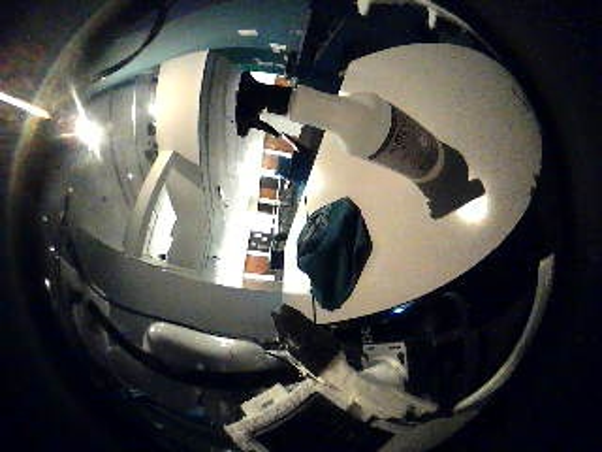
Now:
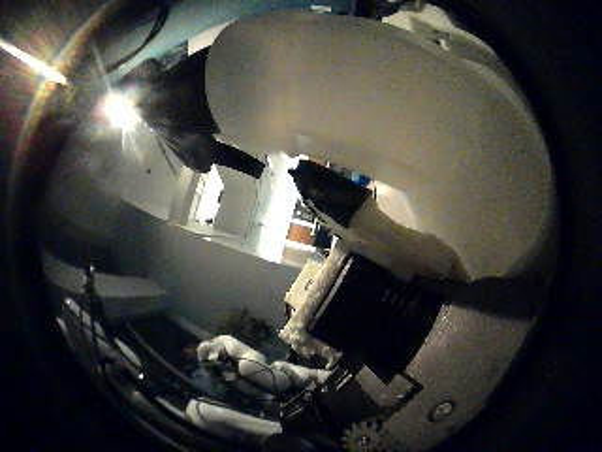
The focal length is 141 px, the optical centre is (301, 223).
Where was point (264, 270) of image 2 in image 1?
[224, 296]
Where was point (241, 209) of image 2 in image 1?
[195, 242]
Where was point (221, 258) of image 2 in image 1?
[179, 289]
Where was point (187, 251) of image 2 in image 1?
[145, 284]
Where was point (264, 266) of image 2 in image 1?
[223, 293]
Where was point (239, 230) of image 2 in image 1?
[195, 264]
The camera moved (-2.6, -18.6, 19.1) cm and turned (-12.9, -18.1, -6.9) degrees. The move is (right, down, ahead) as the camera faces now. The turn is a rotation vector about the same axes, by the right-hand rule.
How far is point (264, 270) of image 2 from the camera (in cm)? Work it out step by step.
Same point in image 1: (224, 296)
Lens distortion: too large to triangulate
Depth ≈ 198.9 cm
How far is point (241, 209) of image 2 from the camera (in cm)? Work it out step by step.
Same point in image 1: (195, 242)
Lens distortion: too large to triangulate
Depth ≈ 331.6 cm
